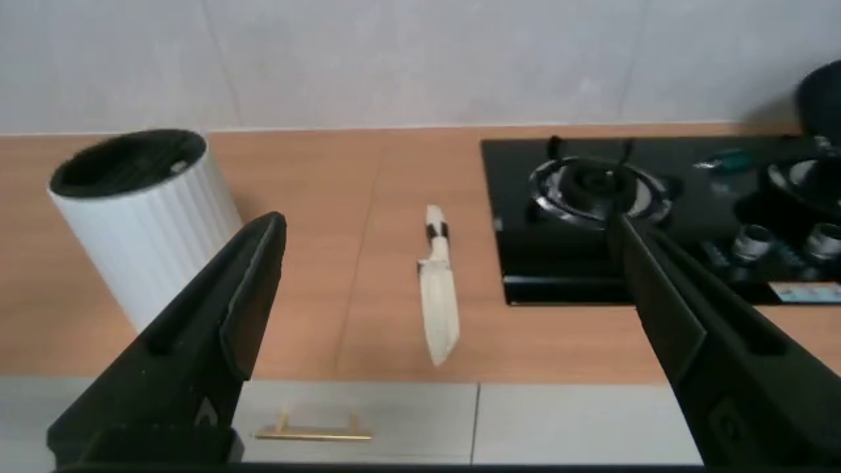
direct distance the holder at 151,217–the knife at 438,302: 12 in
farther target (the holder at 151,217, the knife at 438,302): The knife
